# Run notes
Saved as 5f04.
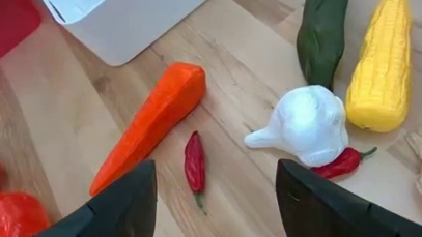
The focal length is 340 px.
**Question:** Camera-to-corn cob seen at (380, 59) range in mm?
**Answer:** About 245 mm.

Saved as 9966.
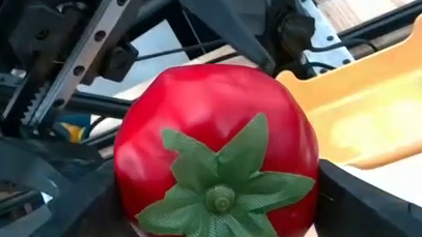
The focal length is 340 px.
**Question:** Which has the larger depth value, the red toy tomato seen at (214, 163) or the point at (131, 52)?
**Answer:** I'd go with the point at (131, 52).

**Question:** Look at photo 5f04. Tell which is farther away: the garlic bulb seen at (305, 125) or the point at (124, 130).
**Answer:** the point at (124, 130)

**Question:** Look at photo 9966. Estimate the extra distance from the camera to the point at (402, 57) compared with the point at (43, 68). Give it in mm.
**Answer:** It's 263 mm deeper.

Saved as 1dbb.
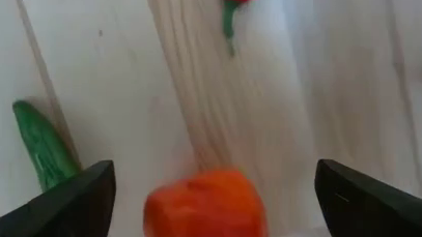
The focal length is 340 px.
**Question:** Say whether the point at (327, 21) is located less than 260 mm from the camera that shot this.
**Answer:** yes

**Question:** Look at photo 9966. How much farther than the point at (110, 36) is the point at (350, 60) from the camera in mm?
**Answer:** It's 295 mm farther away.

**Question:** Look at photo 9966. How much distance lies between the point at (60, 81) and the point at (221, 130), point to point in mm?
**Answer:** Approximately 110 mm.

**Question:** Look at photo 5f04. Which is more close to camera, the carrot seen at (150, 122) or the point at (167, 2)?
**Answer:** That would be the carrot seen at (150, 122).

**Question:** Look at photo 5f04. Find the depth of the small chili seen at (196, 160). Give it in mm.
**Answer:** 274 mm or so.

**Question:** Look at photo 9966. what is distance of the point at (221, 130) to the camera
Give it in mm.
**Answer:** Roughly 85 mm.

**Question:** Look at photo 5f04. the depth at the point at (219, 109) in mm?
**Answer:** Looks like 303 mm.

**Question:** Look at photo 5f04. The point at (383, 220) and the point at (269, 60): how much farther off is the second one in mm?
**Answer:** Roughly 244 mm farther from the camera.

